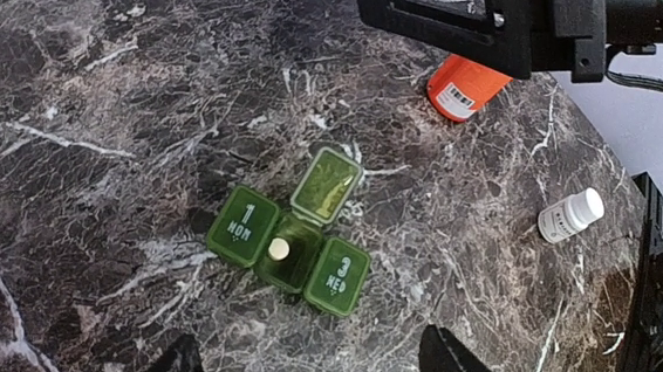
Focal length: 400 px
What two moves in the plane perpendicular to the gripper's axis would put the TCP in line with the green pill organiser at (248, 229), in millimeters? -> 32 millimeters to the left, 38 millimeters down
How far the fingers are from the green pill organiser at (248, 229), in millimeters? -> roughly 115 millimeters
